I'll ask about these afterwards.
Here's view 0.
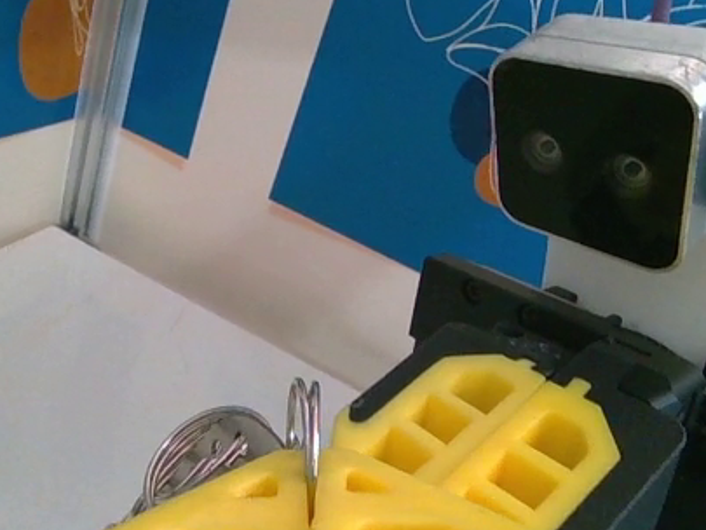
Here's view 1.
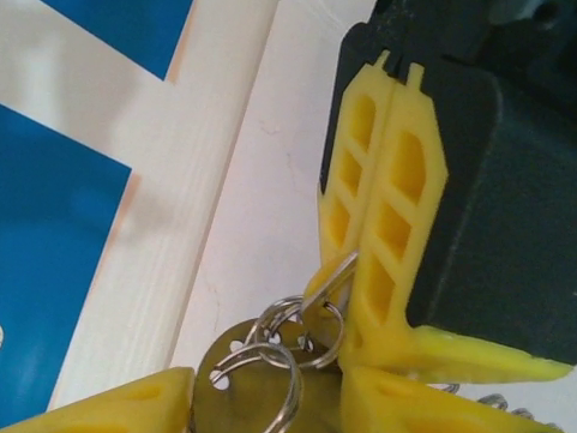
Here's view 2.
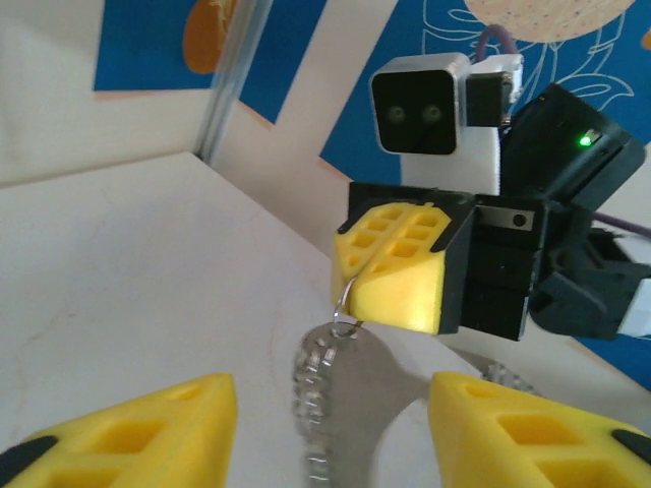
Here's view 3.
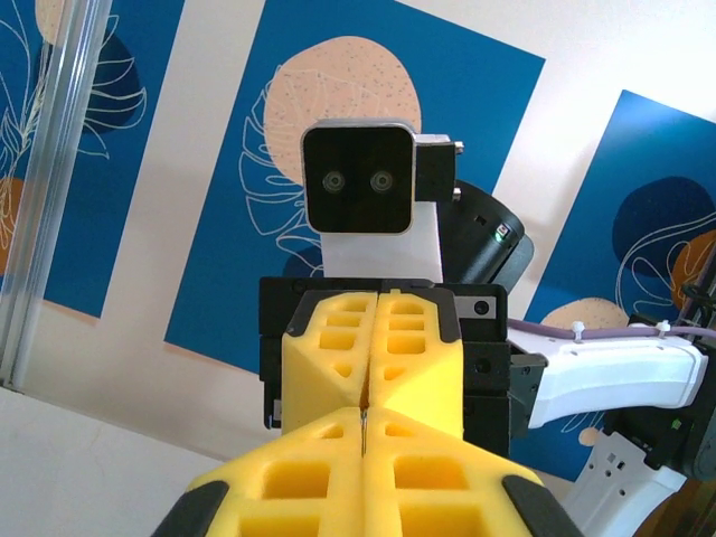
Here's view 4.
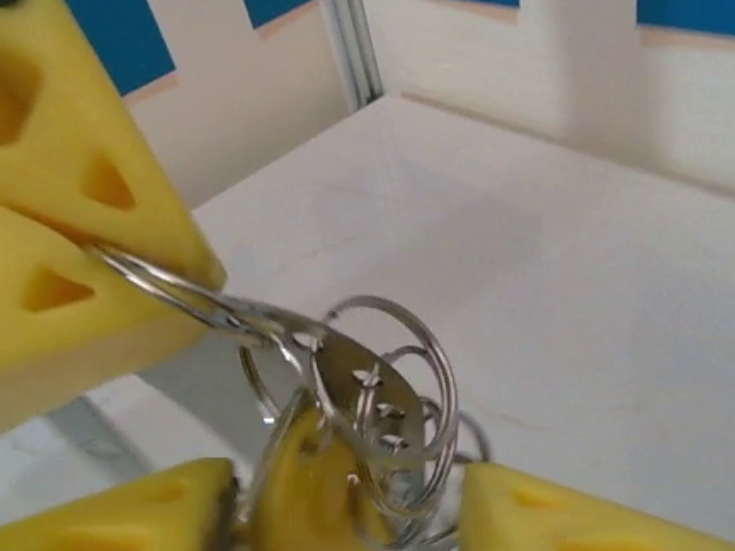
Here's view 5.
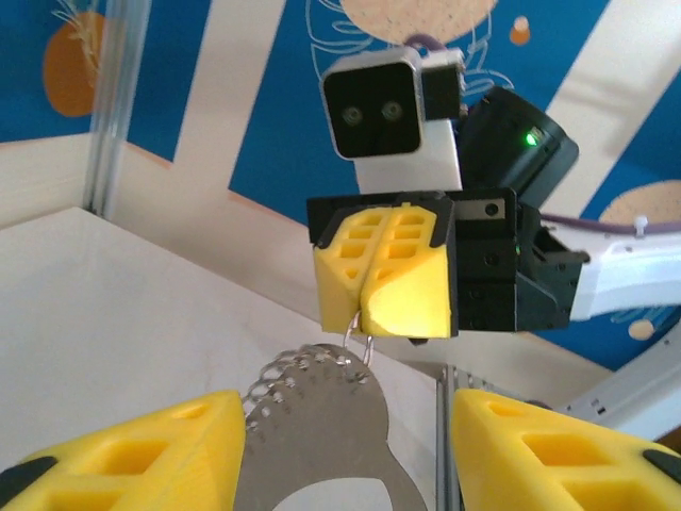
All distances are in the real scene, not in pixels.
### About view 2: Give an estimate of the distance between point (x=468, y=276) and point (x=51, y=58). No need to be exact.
57 centimetres

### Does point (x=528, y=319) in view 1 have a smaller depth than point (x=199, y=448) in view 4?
Yes

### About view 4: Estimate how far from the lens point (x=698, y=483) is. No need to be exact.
39 centimetres

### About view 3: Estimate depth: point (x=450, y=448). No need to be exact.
7 centimetres

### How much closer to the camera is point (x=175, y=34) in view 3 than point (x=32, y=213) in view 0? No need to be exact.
14 centimetres

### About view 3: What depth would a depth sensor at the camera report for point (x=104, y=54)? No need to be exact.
65 centimetres

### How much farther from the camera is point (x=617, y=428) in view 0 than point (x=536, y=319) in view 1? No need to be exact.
5 centimetres

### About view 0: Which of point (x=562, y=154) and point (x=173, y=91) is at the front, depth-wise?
Point (x=562, y=154)

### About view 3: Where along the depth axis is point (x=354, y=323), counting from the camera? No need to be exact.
14 centimetres

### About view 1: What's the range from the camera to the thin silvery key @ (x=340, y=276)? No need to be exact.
10 centimetres

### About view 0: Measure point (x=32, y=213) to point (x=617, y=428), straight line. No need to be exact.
79 centimetres

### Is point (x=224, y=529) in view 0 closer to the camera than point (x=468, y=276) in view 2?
Yes

